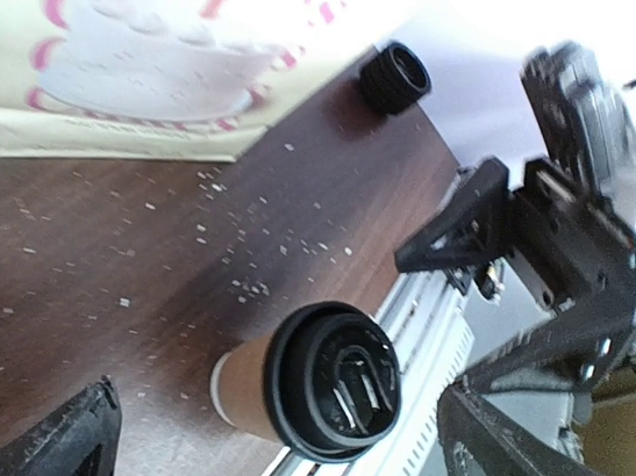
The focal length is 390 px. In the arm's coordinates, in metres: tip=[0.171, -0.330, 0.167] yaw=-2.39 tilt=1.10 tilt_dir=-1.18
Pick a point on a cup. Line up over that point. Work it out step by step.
Cup: at (312, 387)
Spot straight below the gripper: (131, 408)
Error right in the image: about 0.056 m
Error up in the image: about 0.013 m
Image right, in the arm's axes = (cos(yaw), sin(yaw)) = (cos(-2.39), sin(-2.39)) = (-0.731, -0.683)
Image up, in the arm's axes = (-sin(yaw), cos(yaw)) = (0.683, -0.731)
Move = error right * image right + error up * image up = 0.056 * (-0.731, -0.683) + 0.013 * (0.683, -0.731) = (-0.032, -0.048) m
Goal = tip + move = (0.171, -0.330) + (-0.032, -0.048) = (0.139, -0.378) m
Length of the move = sqrt((-0.032)^2 + (-0.048)^2) = 0.058 m
Lined up before the move (within 0.02 m)? 0.058 >= 0.02, so no
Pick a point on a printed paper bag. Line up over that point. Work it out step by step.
Printed paper bag: at (128, 38)
Spot straight below the gripper: (131, 408)
Error right in the image: about -0.064 m
Error up in the image: about 0.138 m
Image right, in the arm's axes = (cos(yaw), sin(yaw)) = (cos(-2.39), sin(-2.39)) = (-0.731, -0.683)
Image up, in the arm's axes = (-sin(yaw), cos(yaw)) = (0.683, -0.731)
Move = error right * image right + error up * image up = -0.064 * (-0.731, -0.683) + 0.138 * (0.683, -0.731) = (0.141, -0.057) m
Goal = tip + move = (0.171, -0.330) + (0.141, -0.057) = (0.312, -0.387) m
Length of the move = sqrt(0.141^2 + (-0.057)^2) = 0.152 m
Lined up before the move (within 0.02 m)? 0.152 >= 0.02, so no
